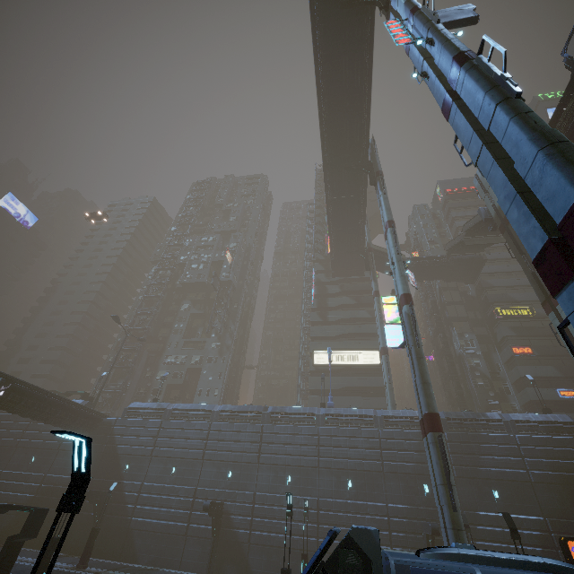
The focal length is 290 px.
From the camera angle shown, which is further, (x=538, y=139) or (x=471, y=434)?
(x=471, y=434)

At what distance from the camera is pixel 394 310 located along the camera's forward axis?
22953 millimetres

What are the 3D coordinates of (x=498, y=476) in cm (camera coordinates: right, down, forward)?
(1828, 1642, 2484)

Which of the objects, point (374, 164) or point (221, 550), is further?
point (374, 164)

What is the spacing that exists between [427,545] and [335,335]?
95.2 feet

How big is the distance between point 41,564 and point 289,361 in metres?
63.1

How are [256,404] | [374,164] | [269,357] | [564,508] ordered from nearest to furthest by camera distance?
[564,508] → [374,164] → [256,404] → [269,357]

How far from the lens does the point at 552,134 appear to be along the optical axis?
267 inches

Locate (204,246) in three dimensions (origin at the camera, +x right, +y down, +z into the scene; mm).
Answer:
(-19837, -9864, 69375)

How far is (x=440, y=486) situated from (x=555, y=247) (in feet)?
48.6

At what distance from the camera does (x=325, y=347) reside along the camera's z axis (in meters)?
47.7

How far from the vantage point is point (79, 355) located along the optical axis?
65.6 metres

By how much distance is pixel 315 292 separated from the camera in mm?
54969

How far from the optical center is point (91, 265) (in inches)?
3034

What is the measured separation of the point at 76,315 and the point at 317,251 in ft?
187

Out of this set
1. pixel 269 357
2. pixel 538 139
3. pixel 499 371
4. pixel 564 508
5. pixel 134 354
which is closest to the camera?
pixel 538 139

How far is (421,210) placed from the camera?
63.1 m

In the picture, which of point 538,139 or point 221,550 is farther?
point 221,550

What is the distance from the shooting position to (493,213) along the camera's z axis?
2895cm

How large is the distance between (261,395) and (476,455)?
5340 centimetres

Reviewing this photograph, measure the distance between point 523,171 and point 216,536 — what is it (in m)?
33.3

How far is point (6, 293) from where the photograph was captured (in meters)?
78.1

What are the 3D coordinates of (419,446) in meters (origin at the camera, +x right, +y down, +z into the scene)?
(12.54, 15.09, 27.20)
